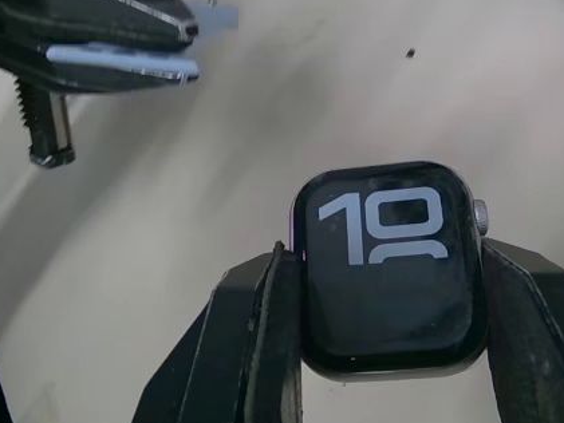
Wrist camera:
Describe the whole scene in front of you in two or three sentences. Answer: A smartwatch with a dark, rounded-square screen showing large pale digits sits between two black gripper fingers. Behind it is a plain, pale surface with a small dark speck on it. At the upper left is a black object with pale blue strips and a dark ridged piece below it.
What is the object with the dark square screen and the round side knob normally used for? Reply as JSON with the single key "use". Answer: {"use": "telling the time"}
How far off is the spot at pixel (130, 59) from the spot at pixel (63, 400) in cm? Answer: 17.2 cm.
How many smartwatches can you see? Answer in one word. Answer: One
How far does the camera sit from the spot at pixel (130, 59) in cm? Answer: 11.1 cm.
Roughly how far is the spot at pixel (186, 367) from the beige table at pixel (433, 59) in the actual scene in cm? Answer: 13.7 cm.
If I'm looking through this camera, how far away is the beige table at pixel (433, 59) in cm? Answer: 16.8 cm.
